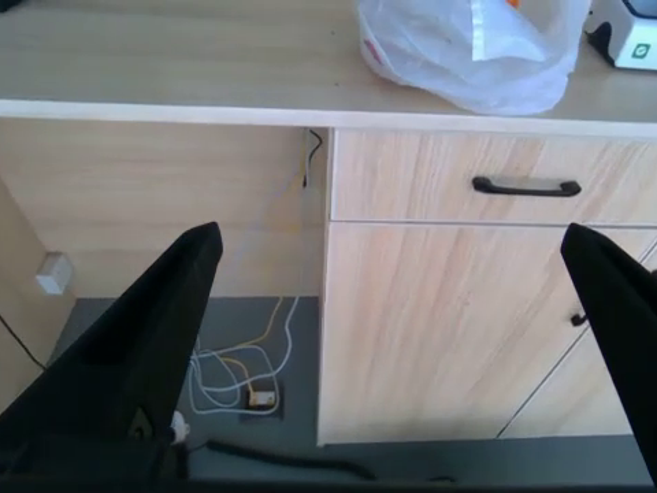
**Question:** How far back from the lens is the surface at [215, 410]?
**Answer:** approximately 1.20 meters

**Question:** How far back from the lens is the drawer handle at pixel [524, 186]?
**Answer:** approximately 0.52 meters

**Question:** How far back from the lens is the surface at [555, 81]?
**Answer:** approximately 0.43 meters

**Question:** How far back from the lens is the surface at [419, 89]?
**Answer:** approximately 0.48 meters

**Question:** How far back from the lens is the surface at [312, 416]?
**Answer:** approximately 1.19 meters

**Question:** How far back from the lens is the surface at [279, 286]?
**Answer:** approximately 1.38 meters

